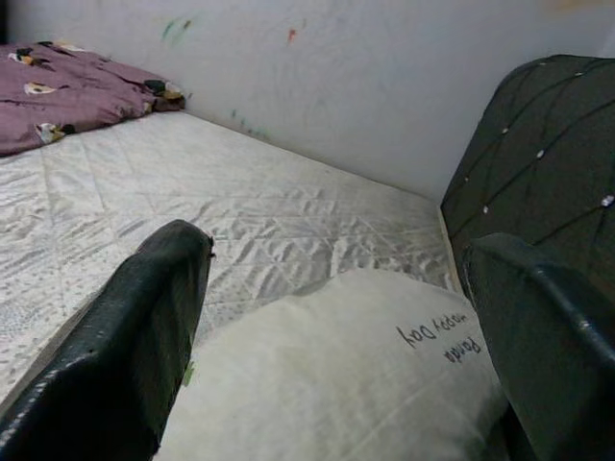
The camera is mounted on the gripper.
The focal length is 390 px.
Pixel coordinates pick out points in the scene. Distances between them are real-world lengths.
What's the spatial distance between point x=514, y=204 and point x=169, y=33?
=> 128.8 cm.
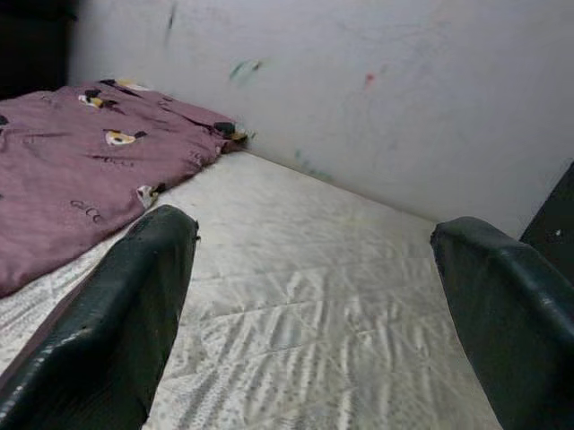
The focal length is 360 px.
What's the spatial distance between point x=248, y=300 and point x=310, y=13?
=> 95.3 cm.
